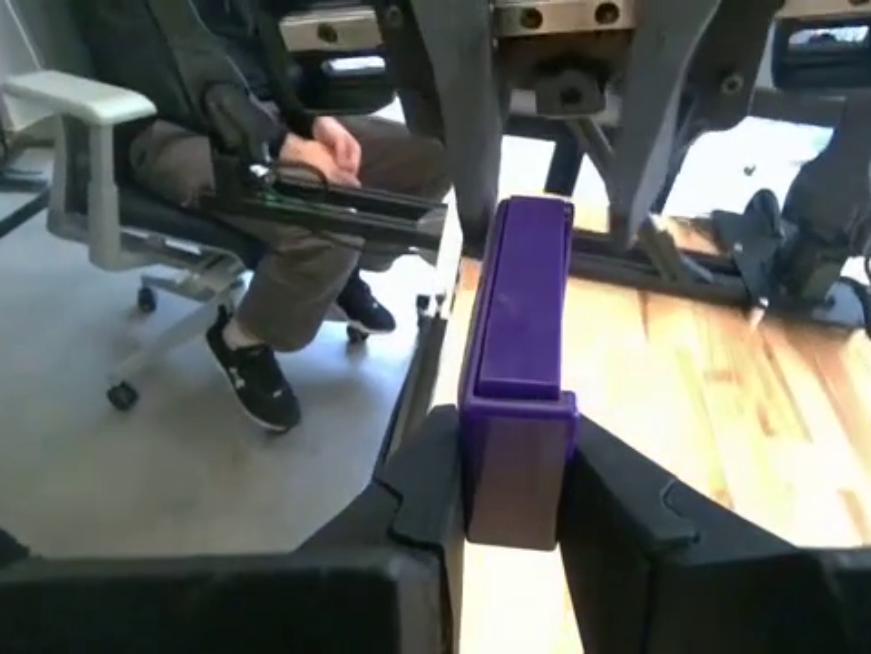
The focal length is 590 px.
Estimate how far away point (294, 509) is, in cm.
127.7
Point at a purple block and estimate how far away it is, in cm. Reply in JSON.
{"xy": [516, 445], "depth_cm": 8.2}
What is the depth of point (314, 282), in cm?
108.0
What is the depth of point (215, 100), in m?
0.55
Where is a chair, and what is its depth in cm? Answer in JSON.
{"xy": [104, 168], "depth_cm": 101.8}
